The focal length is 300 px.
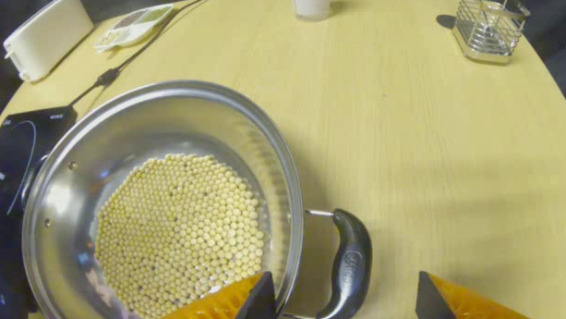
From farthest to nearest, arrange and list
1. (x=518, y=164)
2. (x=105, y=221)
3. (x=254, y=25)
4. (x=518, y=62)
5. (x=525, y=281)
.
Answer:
(x=254, y=25), (x=518, y=62), (x=105, y=221), (x=518, y=164), (x=525, y=281)

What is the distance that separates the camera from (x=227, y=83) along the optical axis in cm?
37.3

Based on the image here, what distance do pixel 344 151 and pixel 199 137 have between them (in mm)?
145

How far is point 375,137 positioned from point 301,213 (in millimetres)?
152

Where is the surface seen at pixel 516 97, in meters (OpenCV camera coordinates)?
(0.297, -0.095, 0.289)

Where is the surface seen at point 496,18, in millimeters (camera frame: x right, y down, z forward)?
(278, -226, 286)

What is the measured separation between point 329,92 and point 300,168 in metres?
0.117

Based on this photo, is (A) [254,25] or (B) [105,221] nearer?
(B) [105,221]

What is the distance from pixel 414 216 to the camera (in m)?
0.232

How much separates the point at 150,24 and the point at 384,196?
0.569 meters

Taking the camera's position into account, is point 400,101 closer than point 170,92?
No

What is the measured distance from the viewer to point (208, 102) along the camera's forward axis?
25.3cm

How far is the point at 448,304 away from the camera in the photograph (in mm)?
96

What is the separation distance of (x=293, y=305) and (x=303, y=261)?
0.140 feet

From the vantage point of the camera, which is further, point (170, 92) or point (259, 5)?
point (259, 5)

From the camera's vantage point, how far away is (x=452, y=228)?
21.8 centimetres

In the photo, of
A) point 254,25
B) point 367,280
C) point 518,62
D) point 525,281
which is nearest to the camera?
point 367,280

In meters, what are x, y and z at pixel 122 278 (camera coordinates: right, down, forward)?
(-0.168, 0.129, 0.243)

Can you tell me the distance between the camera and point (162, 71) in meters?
0.420

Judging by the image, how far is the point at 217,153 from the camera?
0.957 ft

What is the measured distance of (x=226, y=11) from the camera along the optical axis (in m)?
0.515

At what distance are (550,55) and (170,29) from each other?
0.921 meters

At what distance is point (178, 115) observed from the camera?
0.278 metres
